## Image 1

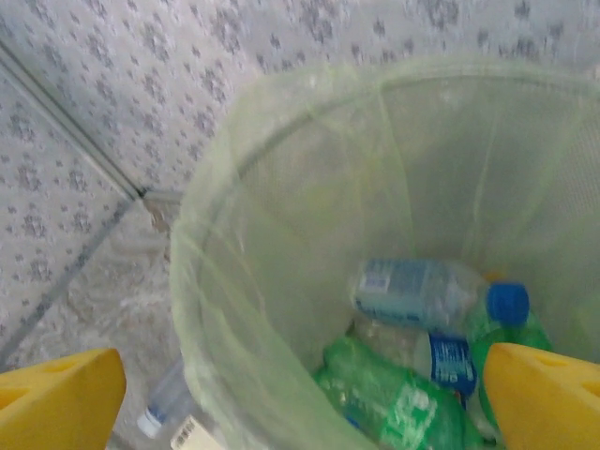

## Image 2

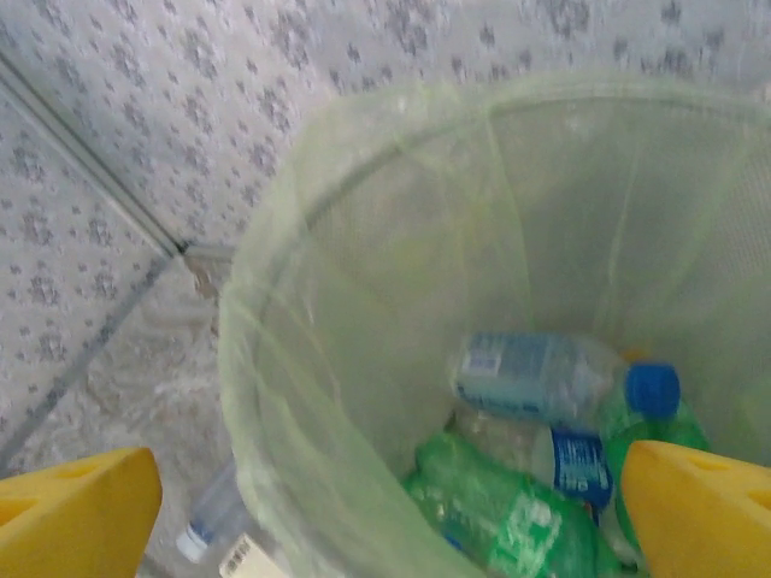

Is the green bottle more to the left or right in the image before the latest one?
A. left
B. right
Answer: B
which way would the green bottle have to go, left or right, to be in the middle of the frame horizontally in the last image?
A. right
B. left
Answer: B
